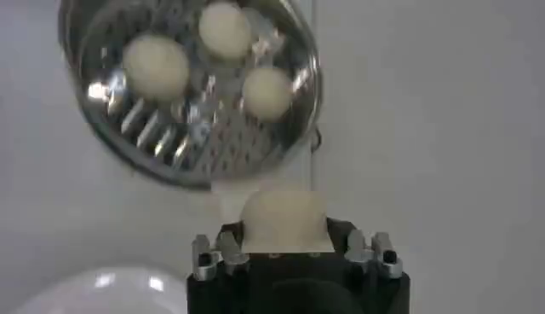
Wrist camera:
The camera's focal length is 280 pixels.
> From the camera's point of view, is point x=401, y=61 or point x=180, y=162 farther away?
Point x=401, y=61
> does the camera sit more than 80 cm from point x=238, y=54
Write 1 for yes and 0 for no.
0
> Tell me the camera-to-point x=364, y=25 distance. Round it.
Approximately 71 cm
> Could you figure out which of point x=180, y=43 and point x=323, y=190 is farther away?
Point x=323, y=190
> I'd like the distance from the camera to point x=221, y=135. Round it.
Approximately 37 cm
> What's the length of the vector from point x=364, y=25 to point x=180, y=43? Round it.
Approximately 52 cm
